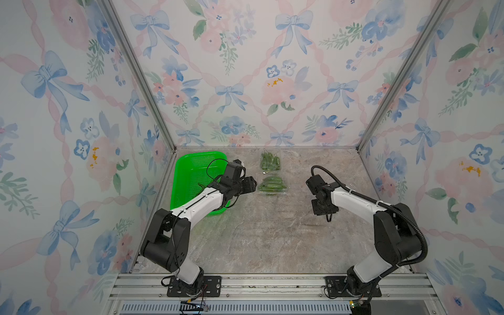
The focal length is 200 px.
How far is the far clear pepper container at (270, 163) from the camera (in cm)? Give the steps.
Edges: (259, 161), (281, 165)
Physical span ≈ 12.8 cm
Span in pixels = √((281 − 259)² + (165 − 161)²) = 22 px
Depth = focal length × physical span / span in pixels = 200 × 12.8 / 22 = 116.4 cm
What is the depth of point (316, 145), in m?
1.265
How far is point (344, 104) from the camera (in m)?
1.040
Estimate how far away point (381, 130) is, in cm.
106.9
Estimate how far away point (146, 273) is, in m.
0.797
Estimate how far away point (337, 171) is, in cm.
112.4
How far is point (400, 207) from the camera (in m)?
0.491
